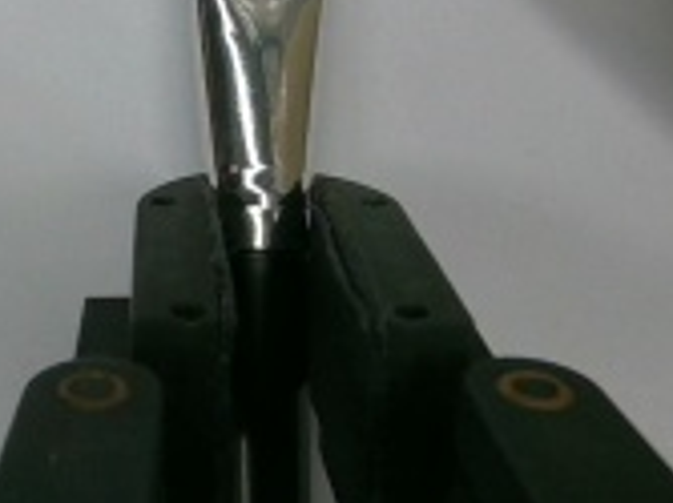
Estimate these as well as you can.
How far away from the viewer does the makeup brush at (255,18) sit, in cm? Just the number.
9.1
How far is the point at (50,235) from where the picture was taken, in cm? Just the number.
11.3
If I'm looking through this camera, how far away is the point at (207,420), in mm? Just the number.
73
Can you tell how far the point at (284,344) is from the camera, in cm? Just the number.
9.0
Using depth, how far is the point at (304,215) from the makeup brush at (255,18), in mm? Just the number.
21
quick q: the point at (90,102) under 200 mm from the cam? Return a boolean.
True
